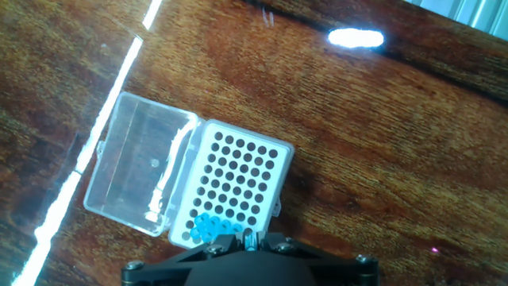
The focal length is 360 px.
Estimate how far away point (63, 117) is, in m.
0.394
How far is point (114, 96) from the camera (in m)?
0.392
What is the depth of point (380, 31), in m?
0.377
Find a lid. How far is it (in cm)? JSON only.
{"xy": [147, 150], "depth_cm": 38.6}
